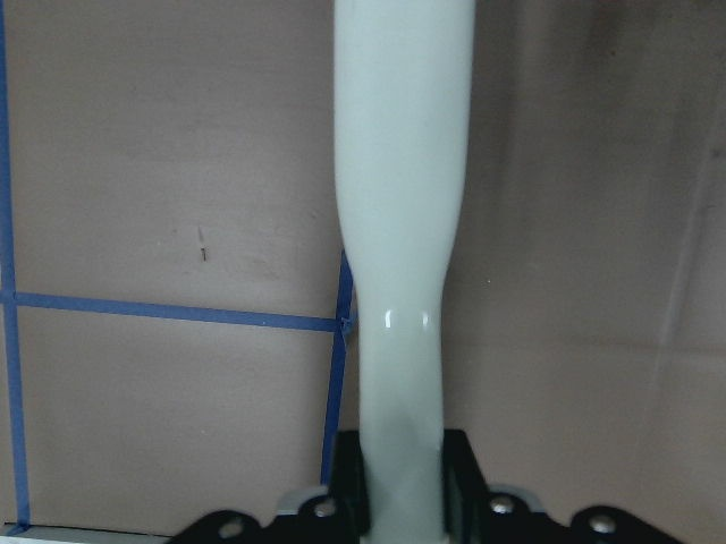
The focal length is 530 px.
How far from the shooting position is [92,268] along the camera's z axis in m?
0.375

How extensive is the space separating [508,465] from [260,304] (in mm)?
229

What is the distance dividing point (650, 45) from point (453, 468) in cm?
33.4

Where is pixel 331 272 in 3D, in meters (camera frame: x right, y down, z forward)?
(-0.024, -0.001, 0.377)

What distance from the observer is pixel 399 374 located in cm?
14.4

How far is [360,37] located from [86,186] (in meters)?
0.292

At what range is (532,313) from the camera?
1.261ft

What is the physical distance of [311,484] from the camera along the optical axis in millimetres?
414

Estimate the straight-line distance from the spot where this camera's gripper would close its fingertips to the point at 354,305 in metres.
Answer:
0.226

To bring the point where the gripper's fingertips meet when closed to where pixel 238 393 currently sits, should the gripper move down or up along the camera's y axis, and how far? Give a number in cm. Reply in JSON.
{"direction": "down", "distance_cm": 3.3}

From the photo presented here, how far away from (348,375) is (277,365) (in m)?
0.054

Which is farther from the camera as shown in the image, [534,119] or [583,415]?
[583,415]

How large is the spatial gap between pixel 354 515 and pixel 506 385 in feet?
0.993

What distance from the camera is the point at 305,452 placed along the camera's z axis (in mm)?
408

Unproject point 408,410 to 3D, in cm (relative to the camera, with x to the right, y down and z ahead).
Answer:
(1.2, 3.7, 14.3)

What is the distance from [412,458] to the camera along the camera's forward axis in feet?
0.462

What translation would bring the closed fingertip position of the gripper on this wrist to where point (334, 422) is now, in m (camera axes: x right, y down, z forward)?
(-0.037, 0.056, 0.242)

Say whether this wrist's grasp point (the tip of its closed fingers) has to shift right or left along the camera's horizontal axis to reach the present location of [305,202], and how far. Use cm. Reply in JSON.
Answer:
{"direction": "left", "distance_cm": 5.4}

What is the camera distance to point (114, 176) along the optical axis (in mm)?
361

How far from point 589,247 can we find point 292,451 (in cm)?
26.9

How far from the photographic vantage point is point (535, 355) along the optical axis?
39.1cm

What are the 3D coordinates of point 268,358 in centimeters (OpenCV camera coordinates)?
(-7.2, 6.3, 39.1)

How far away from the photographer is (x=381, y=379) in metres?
0.145

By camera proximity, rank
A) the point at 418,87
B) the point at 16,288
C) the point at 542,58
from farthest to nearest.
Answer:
the point at 16,288, the point at 542,58, the point at 418,87

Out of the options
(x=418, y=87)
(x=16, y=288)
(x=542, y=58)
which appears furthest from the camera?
(x=16, y=288)

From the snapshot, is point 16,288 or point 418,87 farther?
point 16,288
